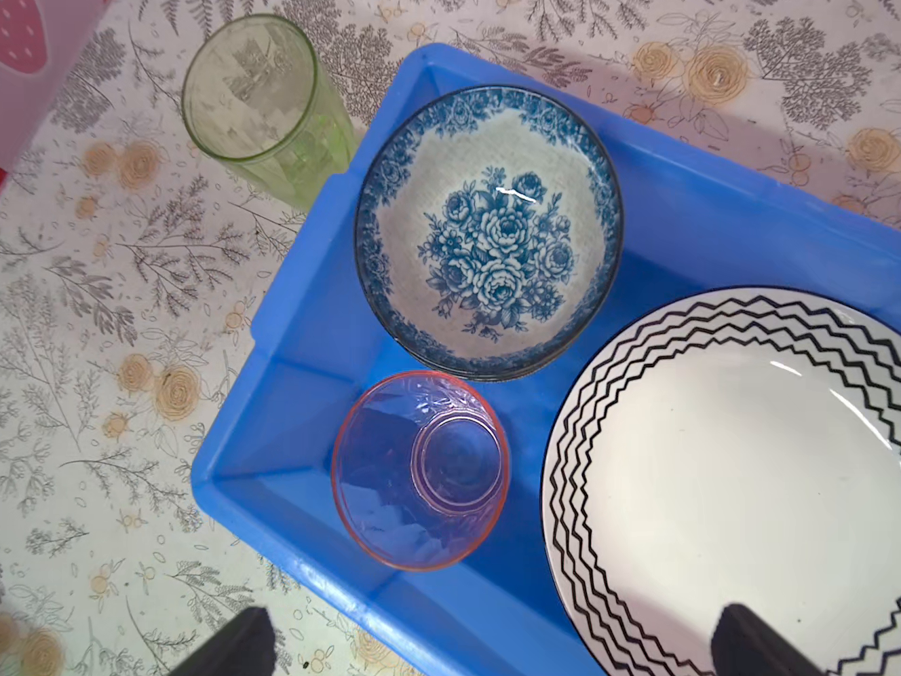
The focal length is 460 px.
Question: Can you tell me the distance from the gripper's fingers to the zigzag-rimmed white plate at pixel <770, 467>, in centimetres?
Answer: 21.9 centimetres.

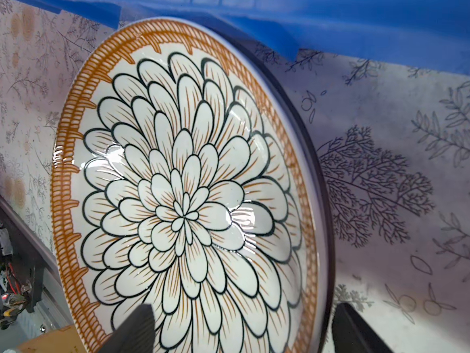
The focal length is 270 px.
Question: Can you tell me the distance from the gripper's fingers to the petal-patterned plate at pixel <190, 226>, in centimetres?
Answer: 8.2 centimetres.

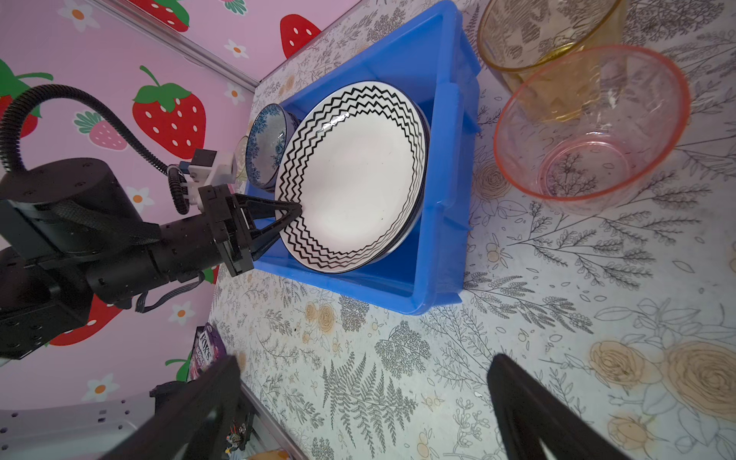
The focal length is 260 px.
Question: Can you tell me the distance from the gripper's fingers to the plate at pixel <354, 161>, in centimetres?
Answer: 26.4 centimetres.

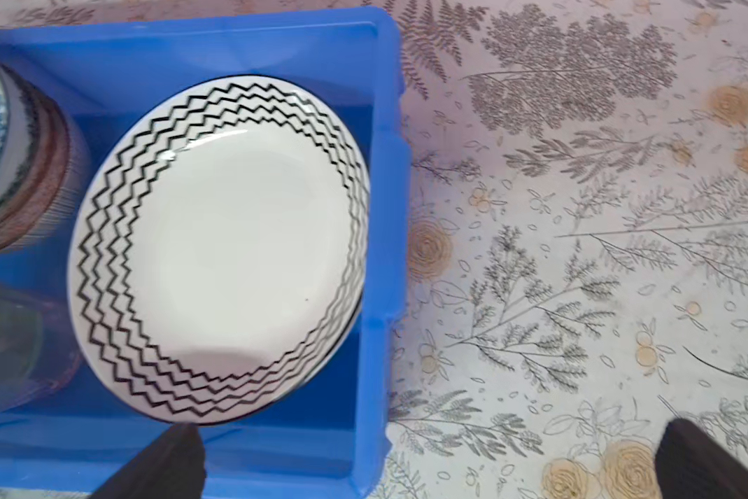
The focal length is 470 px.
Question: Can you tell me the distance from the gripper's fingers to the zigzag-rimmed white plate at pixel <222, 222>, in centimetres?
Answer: 28.1 centimetres.

